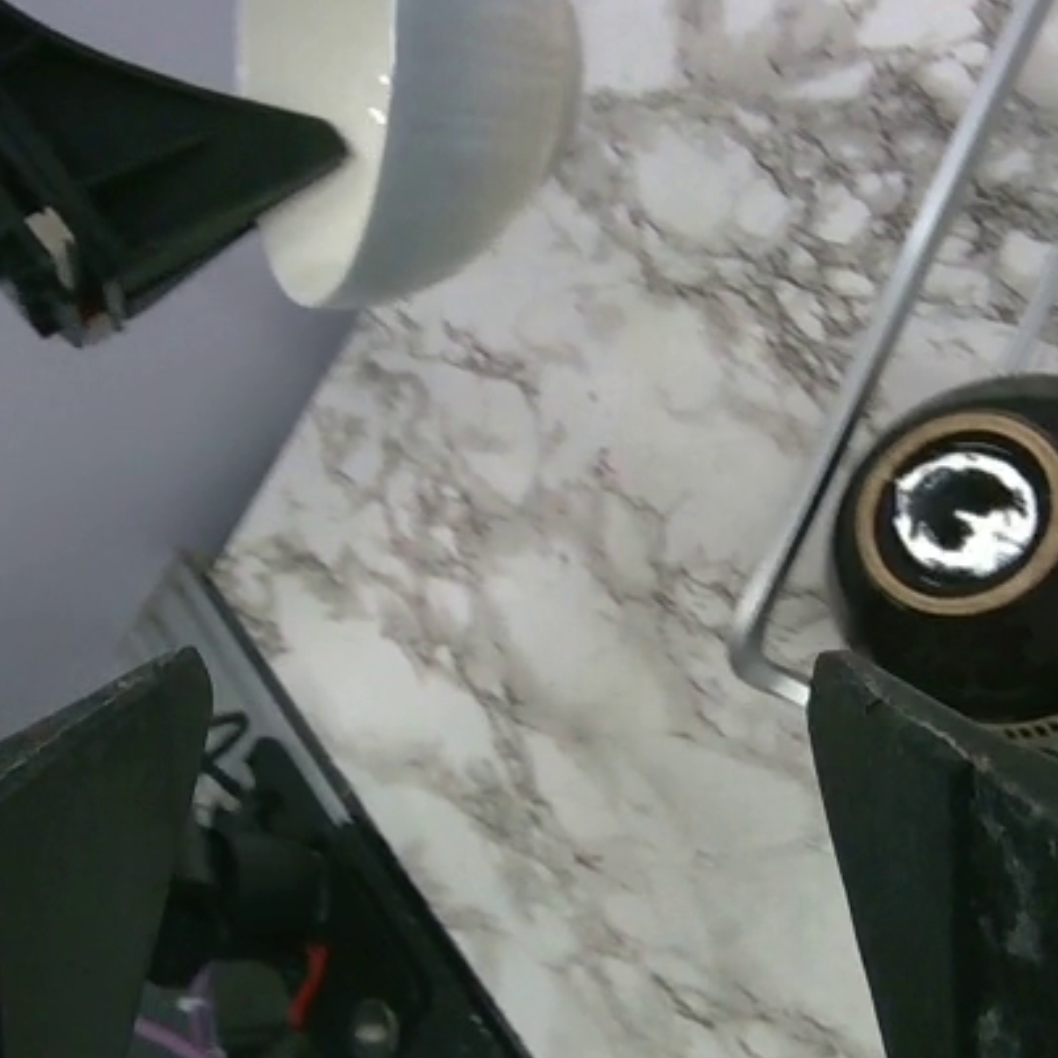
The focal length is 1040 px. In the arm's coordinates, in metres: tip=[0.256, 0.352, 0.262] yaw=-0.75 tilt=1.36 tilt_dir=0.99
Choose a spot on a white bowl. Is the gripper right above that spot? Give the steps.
White bowl: pixel (414, 25)
Where the gripper would land: (1025, 854)
Error right in the picture: about -0.014 m
Error up in the picture: about 0.137 m
Picture right, in the arm's axes = (cos(yaw), sin(yaw)) = (cos(-0.75), sin(-0.75)) = (0.732, -0.682)
Picture up, in the arm's axes = (-sin(yaw), cos(yaw)) = (0.682, 0.732)
Move = error right * picture right + error up * picture up = -0.014 * (0.732, -0.682) + 0.137 * (0.682, 0.732) = (0.083, 0.110) m
Target = tip + move = (0.256, 0.352) + (0.083, 0.110) = (0.339, 0.462) m
Length of the move = sqrt(0.083^2 + 0.110^2) = 0.138 m
Lined up (within 0.02 m)? 0.138 >= 0.02, so no
